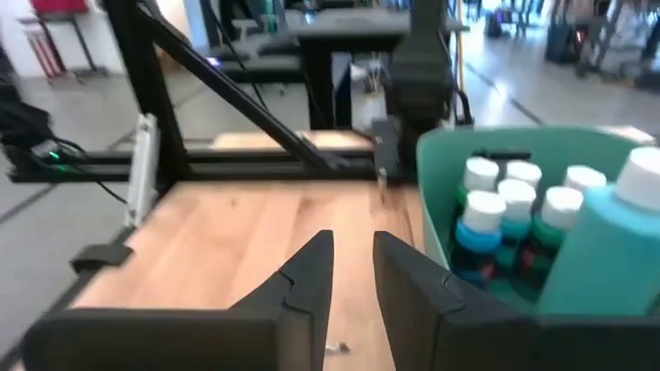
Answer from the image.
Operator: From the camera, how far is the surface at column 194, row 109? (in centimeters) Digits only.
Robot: 333.8
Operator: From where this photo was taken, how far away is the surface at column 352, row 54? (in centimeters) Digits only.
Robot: 86.6
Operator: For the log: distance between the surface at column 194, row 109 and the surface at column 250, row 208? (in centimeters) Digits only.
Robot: 325.1
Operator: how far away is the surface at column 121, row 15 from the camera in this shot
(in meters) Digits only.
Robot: 0.386
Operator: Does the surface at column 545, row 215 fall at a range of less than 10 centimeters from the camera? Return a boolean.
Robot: false
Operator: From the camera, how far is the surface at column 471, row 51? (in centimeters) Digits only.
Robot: 518.5
